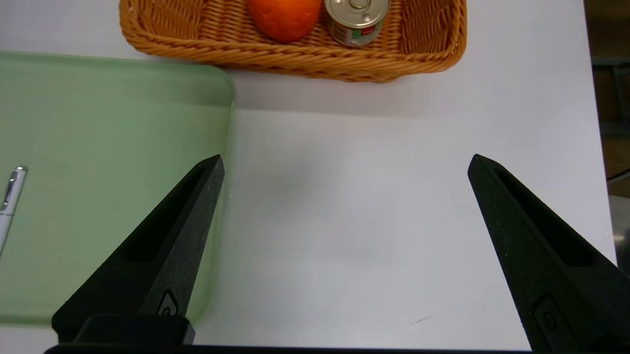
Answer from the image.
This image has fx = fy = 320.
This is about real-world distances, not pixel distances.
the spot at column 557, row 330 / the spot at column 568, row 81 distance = 43.6cm
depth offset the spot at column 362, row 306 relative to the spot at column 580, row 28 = -10.5cm
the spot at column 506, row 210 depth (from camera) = 10.1cm
